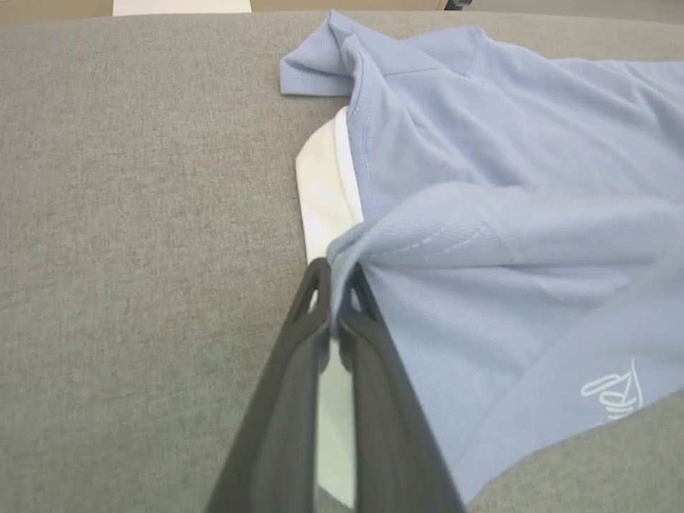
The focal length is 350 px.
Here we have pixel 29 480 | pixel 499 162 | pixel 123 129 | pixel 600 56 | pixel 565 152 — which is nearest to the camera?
pixel 29 480

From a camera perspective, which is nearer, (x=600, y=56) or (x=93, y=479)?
(x=93, y=479)

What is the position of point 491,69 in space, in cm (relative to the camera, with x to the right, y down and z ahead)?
(11.4, -14.4, 26.7)

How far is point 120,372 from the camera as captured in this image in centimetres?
15.7

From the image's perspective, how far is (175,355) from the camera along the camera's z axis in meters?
0.164

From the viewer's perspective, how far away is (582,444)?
0.192 metres

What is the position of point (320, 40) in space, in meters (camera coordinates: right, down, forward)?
(-0.015, -0.148, 0.233)

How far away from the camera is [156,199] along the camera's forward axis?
0.185 meters

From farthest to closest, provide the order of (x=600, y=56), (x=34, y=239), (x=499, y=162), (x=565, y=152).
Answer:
(x=600, y=56)
(x=565, y=152)
(x=499, y=162)
(x=34, y=239)

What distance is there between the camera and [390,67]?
234 millimetres

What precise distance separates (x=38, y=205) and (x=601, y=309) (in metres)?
0.316

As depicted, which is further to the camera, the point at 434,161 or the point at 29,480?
the point at 434,161

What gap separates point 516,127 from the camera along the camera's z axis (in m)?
0.248

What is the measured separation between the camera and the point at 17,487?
0.451 ft

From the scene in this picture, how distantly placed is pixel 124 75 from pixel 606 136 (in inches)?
13.70

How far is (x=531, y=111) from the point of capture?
0.858 ft

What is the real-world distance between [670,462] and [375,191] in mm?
226

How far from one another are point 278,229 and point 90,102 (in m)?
0.144

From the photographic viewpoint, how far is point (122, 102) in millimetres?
203

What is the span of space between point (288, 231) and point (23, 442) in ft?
0.514

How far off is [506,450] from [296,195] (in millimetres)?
174

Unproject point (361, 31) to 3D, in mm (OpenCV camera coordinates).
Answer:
(14, -158, 239)
